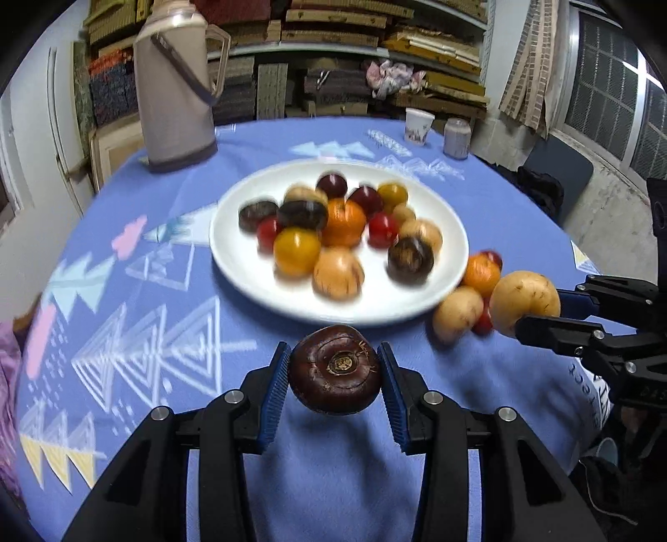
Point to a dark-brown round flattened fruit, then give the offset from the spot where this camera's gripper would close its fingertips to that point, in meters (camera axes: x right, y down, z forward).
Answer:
(335, 371), offset (0.001, 0.002, -0.027)

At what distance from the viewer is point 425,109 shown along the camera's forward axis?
1193mm

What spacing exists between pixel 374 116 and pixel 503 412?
1626mm

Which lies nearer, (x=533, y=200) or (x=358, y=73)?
(x=533, y=200)

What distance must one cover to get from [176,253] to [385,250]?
22.2 cm

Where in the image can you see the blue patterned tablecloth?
(125, 258)

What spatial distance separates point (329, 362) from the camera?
0.347 ft

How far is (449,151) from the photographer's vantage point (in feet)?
1.66

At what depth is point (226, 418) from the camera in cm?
6.5

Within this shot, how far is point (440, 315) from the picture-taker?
0.18 metres

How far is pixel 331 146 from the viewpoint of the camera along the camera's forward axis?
46.6 centimetres

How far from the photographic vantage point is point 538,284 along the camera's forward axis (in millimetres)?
105

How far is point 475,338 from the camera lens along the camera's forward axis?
195mm

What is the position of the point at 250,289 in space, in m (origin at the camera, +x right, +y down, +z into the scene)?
(-0.057, 0.004, 0.169)

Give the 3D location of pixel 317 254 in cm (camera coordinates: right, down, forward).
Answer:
(-1.3, -2.4, 20.2)

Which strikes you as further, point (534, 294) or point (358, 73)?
point (358, 73)

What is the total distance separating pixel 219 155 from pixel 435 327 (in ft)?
1.60

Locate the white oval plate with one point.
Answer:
[233, 258]

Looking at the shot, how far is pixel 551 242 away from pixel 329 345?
0.44 metres

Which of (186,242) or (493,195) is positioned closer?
(186,242)
